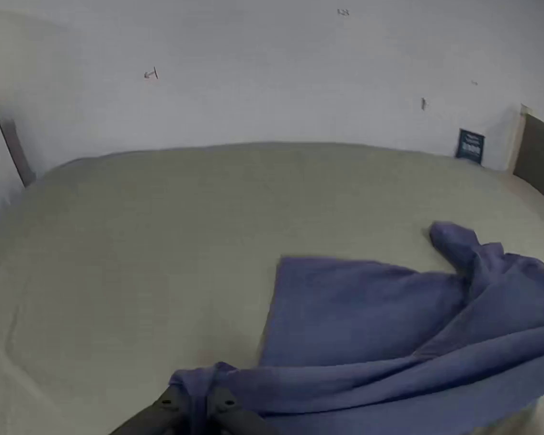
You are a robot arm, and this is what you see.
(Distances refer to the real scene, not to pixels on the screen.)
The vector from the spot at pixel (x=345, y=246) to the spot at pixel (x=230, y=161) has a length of 43.3cm.
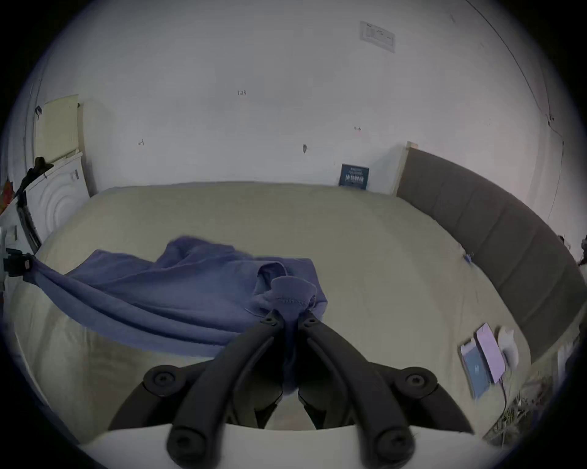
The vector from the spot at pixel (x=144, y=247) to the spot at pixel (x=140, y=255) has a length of 3.7cm.
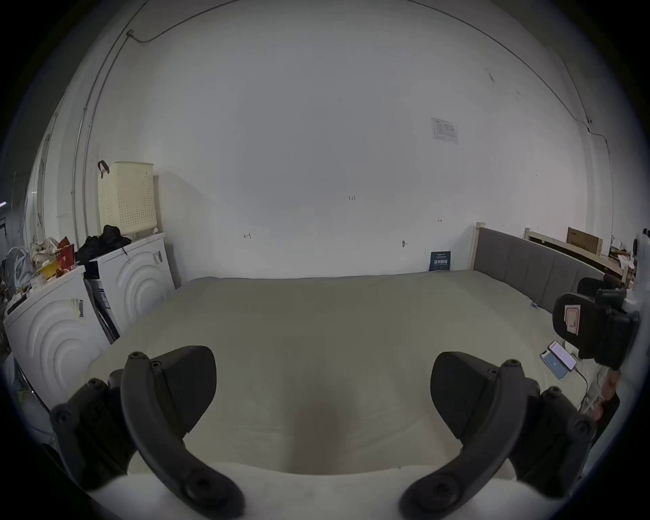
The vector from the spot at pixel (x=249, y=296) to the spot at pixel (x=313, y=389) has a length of 64.0cm.
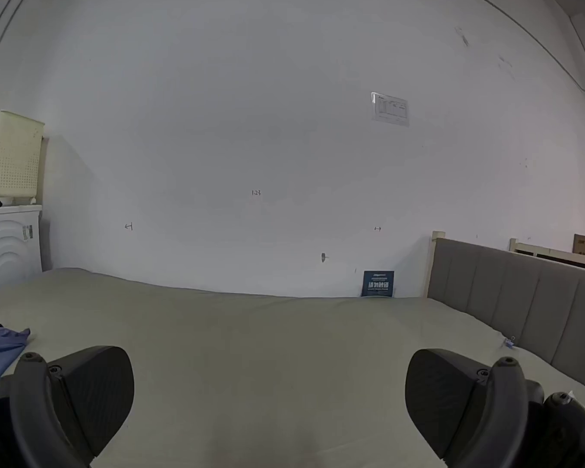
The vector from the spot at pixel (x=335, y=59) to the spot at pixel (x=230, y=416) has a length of 149.1cm.
